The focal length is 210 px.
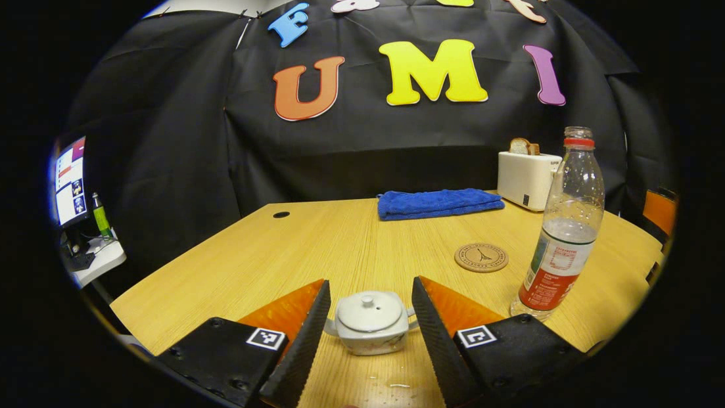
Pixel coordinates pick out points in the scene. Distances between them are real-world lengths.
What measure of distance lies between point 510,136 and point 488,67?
29.2 centimetres

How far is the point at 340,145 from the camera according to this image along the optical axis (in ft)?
2.233

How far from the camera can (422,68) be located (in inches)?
21.31

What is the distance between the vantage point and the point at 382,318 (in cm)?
13.0

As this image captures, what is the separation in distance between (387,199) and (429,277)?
35.0cm

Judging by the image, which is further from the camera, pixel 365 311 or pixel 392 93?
pixel 392 93

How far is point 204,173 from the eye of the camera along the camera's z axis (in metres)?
0.667

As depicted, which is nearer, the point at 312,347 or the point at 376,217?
the point at 312,347

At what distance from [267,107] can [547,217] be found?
3.011 ft

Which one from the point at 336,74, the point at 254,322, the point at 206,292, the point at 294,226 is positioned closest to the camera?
the point at 254,322

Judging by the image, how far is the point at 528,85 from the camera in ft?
1.499

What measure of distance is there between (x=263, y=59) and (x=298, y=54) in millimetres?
191

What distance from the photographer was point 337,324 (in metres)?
0.137

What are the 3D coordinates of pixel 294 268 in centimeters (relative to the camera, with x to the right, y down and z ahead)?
(-11.3, 12.1, 32.1)

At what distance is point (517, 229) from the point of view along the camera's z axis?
344 millimetres

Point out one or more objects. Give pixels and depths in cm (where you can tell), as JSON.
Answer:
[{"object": "folded blue towel", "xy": [439, 203], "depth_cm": 50.8}, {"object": "white toaster", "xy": [524, 178], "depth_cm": 40.8}, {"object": "water bottle", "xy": [561, 232]}, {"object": "teapot", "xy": [371, 322], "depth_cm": 12.8}, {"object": "table", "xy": [323, 246], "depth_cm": 40.0}, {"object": "lit monitor", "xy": [69, 179]}]

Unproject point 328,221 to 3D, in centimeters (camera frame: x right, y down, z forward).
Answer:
(-8.8, 5.2, 53.5)

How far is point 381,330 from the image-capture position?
12.5 cm
